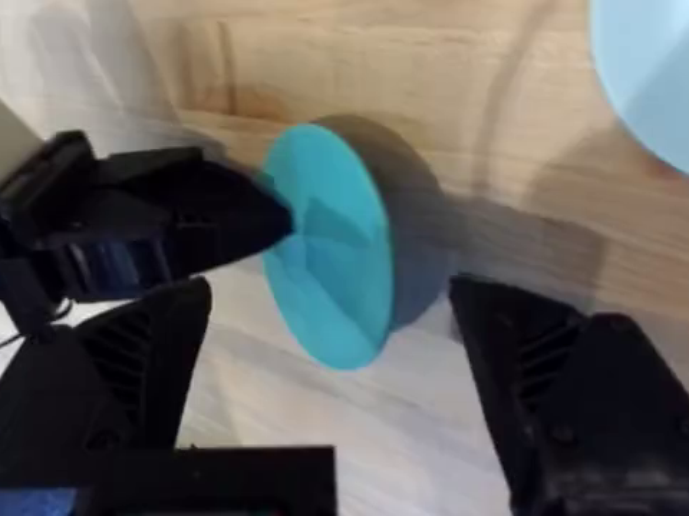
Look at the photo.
Q: How far back from the lens is the surface at x=389, y=181 in centimeters? Answer in JSON.
A: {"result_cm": 24.0}
Q: how far apart the surface at x=355, y=455 and the surface at x=389, y=181
[centimeters] Answer in JSON.
A: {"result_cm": 17.4}
Q: Tell me whether the surface at x=355, y=455 is closer to the camera than the surface at x=533, y=225. Answer in JSON.
A: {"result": false}
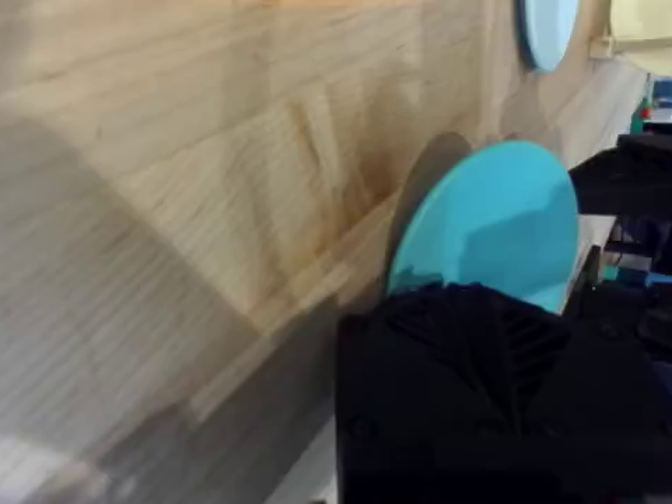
Q: How far back from the lens is the surface at x=329, y=266 in centimeters? Answer in JSON.
A: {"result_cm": 15.8}
Q: how far apart the surface at x=237, y=472 and the surface at x=25, y=153
[centimeters] Answer in JSON.
A: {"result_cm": 9.8}
Q: Tell me whether the surface at x=23, y=443 is closer to the camera than the surface at x=595, y=188. Answer in JSON.
A: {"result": true}
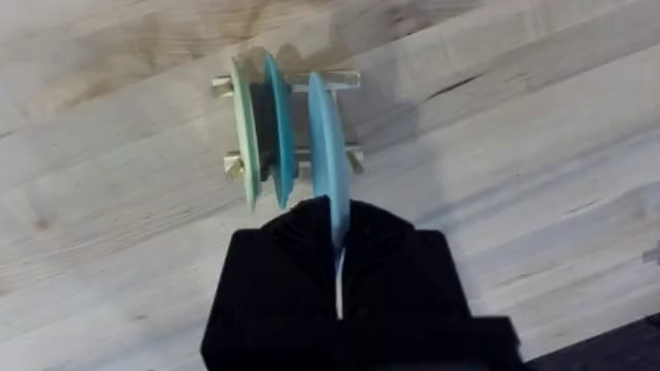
Q: How far back from the lens is the surface at x=580, y=133 in centimeters? Answer in JSON.
A: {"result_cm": 37.7}
Q: how far apart the teal plate near x=282, y=129 and the rack near x=289, y=160
[centimeters] Answer in JSON.
A: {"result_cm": 2.1}
Q: Tell me whether the teal plate near x=282, y=129 is closer to the camera than the surface at x=496, y=207. Answer in JSON.
A: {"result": true}
